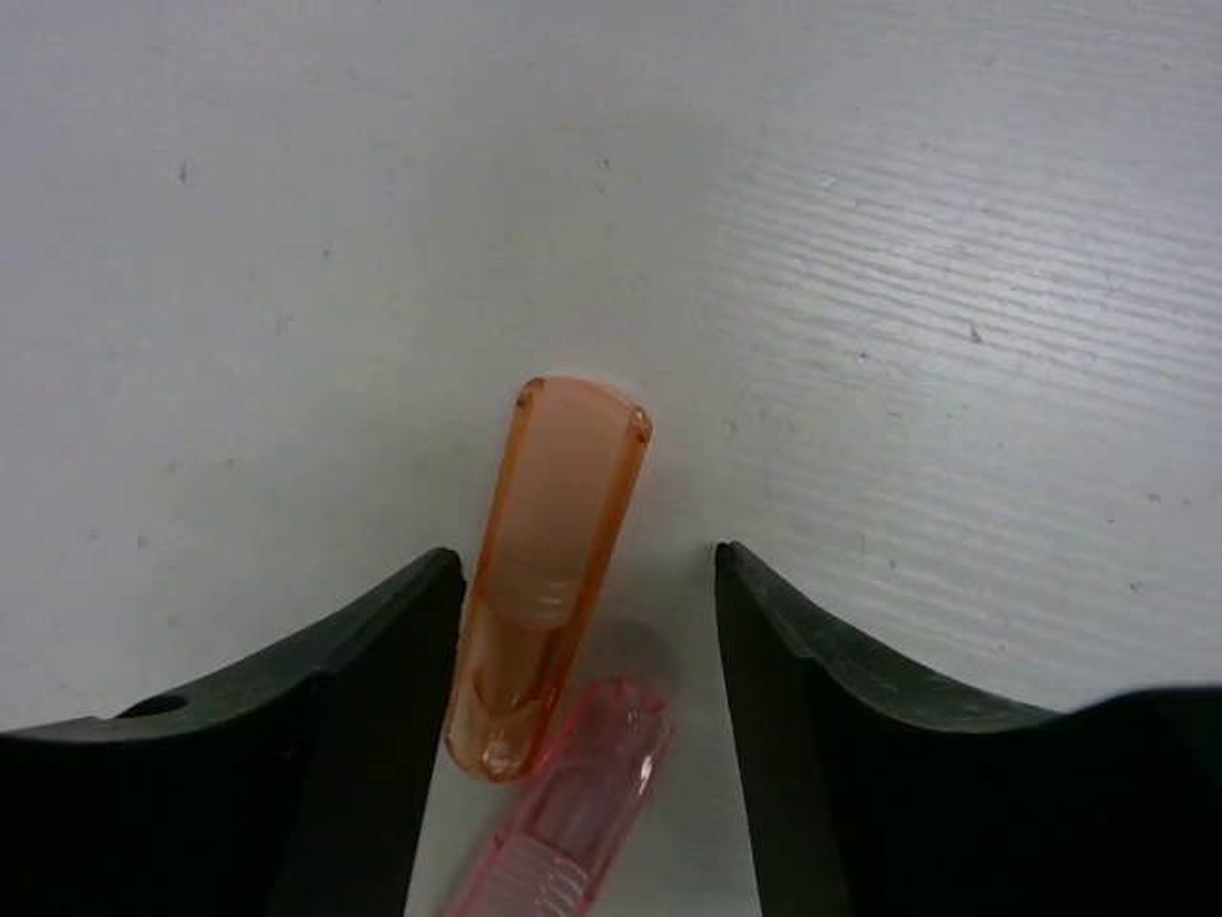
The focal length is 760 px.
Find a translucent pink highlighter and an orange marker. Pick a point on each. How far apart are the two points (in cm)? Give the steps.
Translucent pink highlighter: pixel (545, 864), depth: about 15.6 cm
Orange marker: pixel (579, 438), depth: about 14.4 cm
Offset in the image plane: about 8.9 cm
Depth offset = 15.6 - 14.4 = 1.2 cm
Straight-line distance = sqrt(offset in the image plane^2 + depth offset^2) = sqrt(8.9^2 + 1.2^2) = 9.0 cm
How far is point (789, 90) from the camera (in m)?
0.146
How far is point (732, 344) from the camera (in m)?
0.150
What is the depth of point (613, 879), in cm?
15.9
